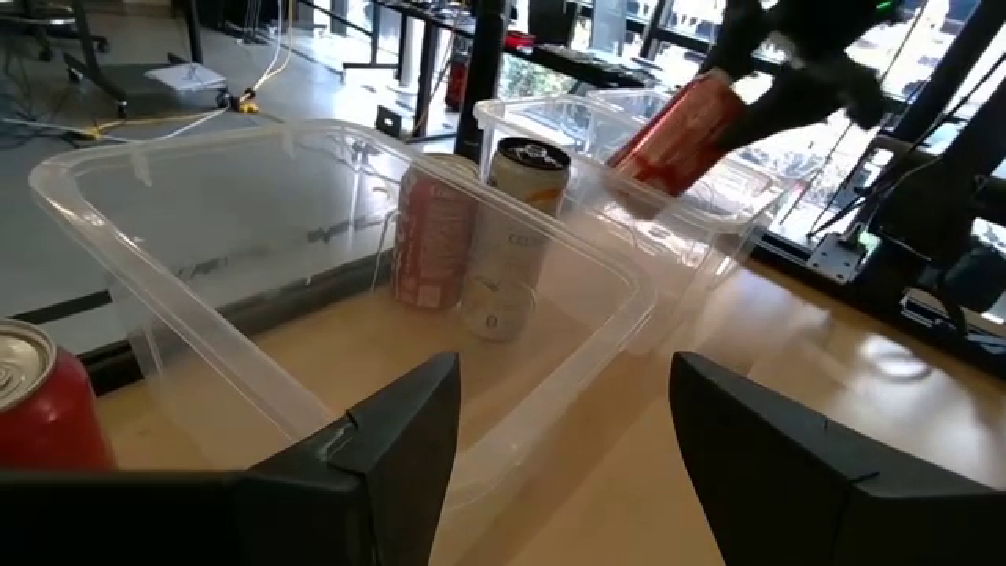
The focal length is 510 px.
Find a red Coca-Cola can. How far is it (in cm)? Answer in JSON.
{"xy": [437, 209], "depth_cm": 37.0}
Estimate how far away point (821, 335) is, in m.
0.548
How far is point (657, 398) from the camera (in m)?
0.409
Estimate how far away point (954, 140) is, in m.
0.538
